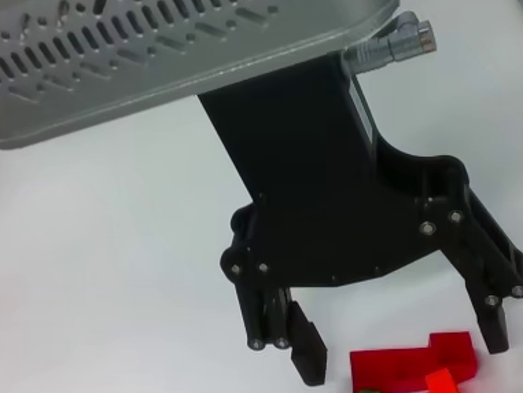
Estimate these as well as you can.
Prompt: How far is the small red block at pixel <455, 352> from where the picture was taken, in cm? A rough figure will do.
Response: 32 centimeters

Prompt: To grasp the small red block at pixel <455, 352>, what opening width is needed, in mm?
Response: 14 millimeters

